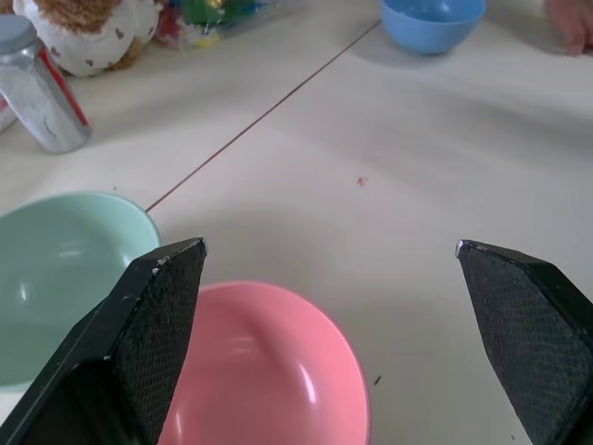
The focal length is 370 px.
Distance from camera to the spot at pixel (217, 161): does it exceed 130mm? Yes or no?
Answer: yes
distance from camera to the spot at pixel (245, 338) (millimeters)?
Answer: Estimated at 202mm.
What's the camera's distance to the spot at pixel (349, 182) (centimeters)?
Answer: About 31.3cm from the camera.
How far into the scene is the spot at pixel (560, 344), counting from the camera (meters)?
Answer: The spot at pixel (560, 344) sits about 0.063m away.
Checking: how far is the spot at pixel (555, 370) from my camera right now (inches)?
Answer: It's 2.5in away.
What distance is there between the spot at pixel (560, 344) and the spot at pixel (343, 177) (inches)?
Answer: Roughly 10.3in.
